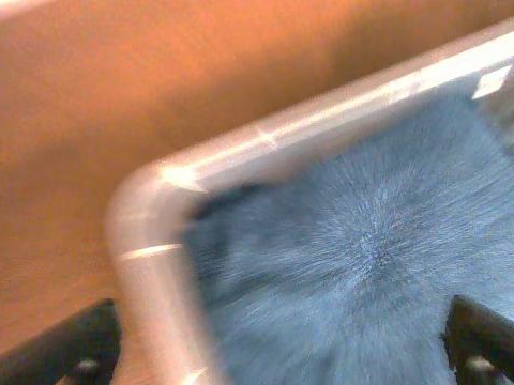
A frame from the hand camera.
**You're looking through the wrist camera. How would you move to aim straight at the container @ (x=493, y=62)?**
9.4 centimetres right, 5.7 centimetres up.

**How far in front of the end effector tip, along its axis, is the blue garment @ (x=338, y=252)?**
About 5.8 centimetres.

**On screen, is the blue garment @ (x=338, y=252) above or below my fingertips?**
Above.

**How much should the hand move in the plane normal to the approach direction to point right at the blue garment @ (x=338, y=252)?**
2.5 centimetres right, 2.1 centimetres down.

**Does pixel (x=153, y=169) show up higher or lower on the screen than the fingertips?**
Higher.

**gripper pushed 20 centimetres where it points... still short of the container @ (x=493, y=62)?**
No.

